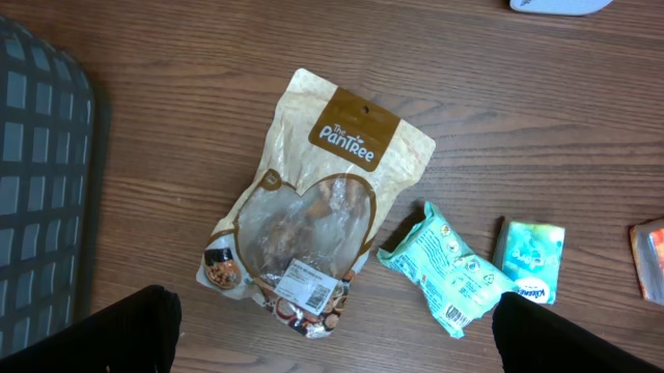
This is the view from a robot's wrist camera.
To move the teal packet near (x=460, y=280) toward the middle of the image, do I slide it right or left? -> left
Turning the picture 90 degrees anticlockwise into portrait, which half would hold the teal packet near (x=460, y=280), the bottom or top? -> top
